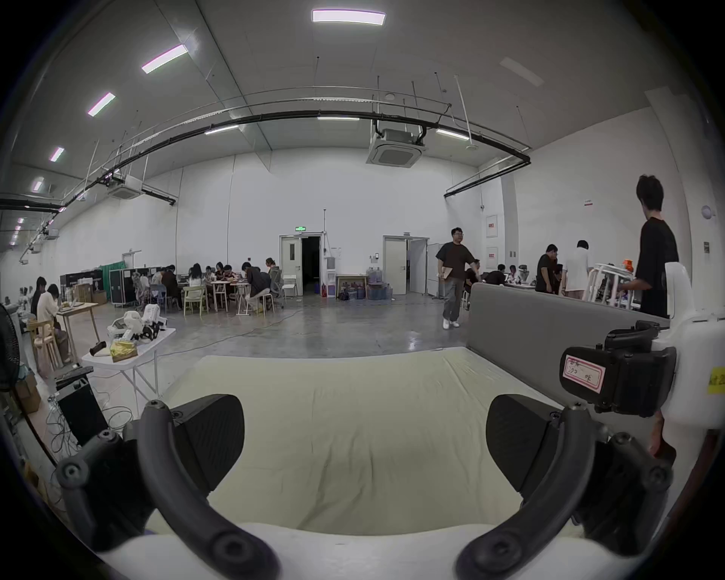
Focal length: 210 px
1. Determine the distance from point (252, 267) to point (440, 166). (in metres)
7.29 m
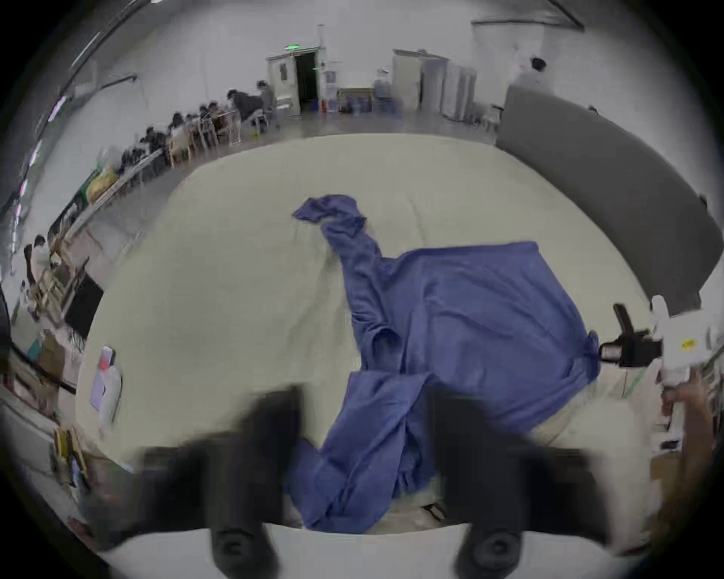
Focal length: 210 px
2. Determine the distance from point (525, 235) to point (240, 213). (in metres)
0.80 m
